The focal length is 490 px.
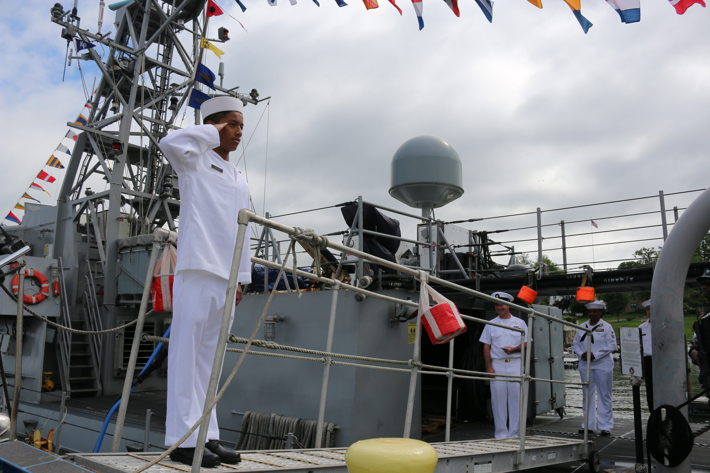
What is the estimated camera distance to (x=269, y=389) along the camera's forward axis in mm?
5770

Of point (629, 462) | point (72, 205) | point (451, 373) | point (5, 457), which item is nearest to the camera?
point (5, 457)

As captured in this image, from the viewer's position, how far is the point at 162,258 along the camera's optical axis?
3229 mm

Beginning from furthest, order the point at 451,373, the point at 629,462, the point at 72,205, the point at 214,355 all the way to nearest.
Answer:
1. the point at 72,205
2. the point at 629,462
3. the point at 451,373
4. the point at 214,355

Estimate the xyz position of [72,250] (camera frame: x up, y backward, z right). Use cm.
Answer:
(-30, -1052, -604)

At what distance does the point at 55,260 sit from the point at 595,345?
32.6 feet

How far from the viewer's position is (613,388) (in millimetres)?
14086

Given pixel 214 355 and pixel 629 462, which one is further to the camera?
pixel 629 462

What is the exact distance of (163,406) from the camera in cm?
828

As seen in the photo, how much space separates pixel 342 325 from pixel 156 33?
9.02 metres

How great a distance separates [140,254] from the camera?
31.9 ft

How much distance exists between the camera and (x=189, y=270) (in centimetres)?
215

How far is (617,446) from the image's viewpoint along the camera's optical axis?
18.1 ft

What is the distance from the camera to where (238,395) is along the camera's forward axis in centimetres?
604

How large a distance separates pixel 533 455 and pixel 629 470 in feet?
4.39

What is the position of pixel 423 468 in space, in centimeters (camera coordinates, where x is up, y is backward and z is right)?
(-63, -134, 19)

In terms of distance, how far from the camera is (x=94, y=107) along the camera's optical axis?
11.5m

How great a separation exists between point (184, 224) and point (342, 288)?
1.19 meters

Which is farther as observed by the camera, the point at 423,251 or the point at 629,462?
the point at 423,251

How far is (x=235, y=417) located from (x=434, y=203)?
182 inches

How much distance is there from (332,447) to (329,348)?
1975mm

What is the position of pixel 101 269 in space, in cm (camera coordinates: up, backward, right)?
(-74, -1099, -567)

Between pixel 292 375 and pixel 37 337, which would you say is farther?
pixel 37 337
